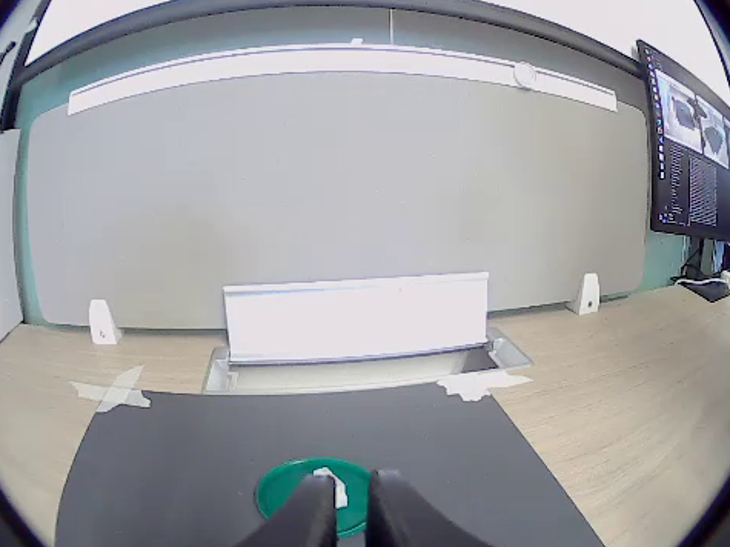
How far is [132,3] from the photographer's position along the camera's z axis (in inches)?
14.40

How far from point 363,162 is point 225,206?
0.534 ft

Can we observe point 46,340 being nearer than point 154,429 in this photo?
No

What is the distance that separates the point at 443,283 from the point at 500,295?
8.9 cm

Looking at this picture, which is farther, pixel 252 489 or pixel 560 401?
pixel 560 401

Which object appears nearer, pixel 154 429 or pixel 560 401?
pixel 154 429

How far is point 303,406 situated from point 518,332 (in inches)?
11.77

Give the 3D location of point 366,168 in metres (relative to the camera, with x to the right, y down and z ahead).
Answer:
(0.002, -0.117, 0.479)

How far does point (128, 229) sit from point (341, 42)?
0.349 m

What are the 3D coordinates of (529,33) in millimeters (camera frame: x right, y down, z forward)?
(234, -337, 473)

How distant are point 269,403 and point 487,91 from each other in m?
0.429

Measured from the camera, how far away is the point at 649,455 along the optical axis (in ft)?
0.783

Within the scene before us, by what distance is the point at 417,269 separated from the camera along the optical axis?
0.522 m

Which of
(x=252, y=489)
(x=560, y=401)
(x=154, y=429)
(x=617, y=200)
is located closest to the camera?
(x=252, y=489)

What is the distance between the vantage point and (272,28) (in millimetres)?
448

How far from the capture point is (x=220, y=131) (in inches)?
17.26

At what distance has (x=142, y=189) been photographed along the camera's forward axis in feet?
1.439

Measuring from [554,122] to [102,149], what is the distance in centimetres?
58.9

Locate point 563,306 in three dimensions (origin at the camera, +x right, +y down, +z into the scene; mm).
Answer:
(305, 54, 607)

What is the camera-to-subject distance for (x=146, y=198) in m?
0.443

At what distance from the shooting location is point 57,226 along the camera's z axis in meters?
0.422

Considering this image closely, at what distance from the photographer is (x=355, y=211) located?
491 millimetres

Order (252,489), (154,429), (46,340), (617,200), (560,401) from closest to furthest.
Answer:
(252,489), (154,429), (560,401), (46,340), (617,200)
